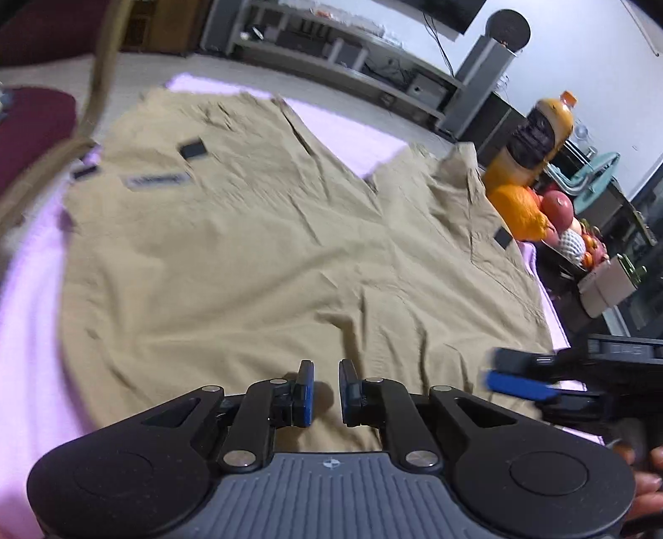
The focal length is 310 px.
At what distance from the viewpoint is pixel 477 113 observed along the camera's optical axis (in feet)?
6.87

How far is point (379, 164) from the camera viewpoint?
0.43 meters

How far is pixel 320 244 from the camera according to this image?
267 mm

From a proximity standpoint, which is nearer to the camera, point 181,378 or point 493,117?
point 181,378

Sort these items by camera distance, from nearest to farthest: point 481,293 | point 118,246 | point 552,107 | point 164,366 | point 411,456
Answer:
1. point 411,456
2. point 164,366
3. point 118,246
4. point 481,293
5. point 552,107

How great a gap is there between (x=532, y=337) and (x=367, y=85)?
2317 millimetres

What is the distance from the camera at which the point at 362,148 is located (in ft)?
1.53

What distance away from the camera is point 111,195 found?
0.21m

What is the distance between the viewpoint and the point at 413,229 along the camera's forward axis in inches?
13.72

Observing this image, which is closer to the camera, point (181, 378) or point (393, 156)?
point (181, 378)

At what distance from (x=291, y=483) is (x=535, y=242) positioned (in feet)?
1.93

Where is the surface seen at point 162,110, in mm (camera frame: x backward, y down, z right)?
(-328, -213, -220)

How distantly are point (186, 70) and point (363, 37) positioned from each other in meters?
1.16

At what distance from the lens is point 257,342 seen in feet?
0.62

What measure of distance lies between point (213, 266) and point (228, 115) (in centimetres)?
26.5

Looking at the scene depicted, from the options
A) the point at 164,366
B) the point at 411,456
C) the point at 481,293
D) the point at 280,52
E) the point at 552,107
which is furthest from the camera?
the point at 280,52

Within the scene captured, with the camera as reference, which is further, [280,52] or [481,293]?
[280,52]

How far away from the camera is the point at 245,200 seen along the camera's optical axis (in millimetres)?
271

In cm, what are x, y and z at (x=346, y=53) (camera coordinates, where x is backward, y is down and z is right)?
(-175.5, -148.3, 10.0)

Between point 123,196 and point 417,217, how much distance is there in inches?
12.73

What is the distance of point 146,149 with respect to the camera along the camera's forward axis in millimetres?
272

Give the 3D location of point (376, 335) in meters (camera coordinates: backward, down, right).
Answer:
(-0.218, 0.047, 0.032)

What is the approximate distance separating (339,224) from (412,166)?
0.26m
